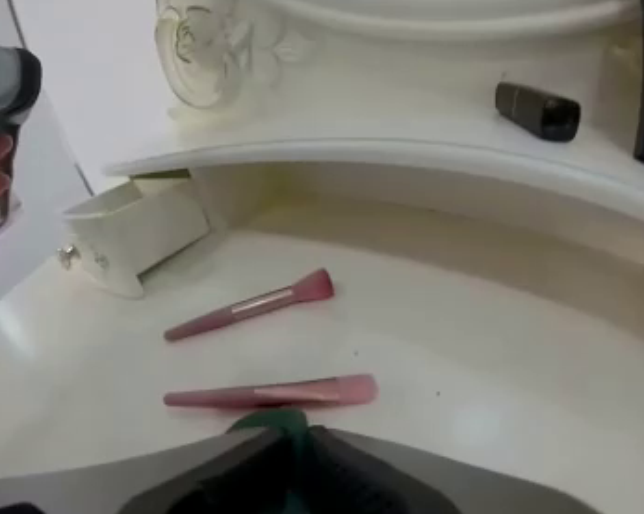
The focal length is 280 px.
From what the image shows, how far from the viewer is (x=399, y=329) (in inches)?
6.03

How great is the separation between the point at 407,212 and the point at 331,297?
4.83 inches

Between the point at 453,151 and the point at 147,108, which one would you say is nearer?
the point at 453,151

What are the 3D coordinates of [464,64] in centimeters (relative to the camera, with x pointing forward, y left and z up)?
(17.8, -10.5, 14.2)

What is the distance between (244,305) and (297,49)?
23.0 cm

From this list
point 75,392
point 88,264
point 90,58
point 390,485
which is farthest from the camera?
point 90,58

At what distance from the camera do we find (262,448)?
78 mm

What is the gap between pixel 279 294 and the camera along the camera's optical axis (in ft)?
0.582

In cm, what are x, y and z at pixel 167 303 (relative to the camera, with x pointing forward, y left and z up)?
(20.1, 12.2, -3.5)

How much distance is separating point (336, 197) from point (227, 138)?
0.440 ft

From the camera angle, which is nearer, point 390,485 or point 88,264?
point 390,485

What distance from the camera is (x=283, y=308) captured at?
17.8 centimetres

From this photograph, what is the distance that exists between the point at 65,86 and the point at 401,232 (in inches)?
38.69

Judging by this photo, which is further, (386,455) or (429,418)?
(429,418)

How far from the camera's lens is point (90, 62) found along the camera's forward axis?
450 millimetres

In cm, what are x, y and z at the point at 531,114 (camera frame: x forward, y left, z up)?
(12.3, -10.8, 7.5)

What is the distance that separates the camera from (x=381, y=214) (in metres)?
0.257

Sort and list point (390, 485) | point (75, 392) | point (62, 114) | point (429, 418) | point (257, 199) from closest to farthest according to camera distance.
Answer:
point (390, 485) < point (429, 418) < point (75, 392) < point (257, 199) < point (62, 114)

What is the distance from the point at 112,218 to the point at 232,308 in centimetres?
12.8

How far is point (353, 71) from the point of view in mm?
222

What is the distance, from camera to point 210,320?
0.170m

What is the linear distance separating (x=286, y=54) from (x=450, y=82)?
0.147 m

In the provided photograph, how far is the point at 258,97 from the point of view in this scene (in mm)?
279
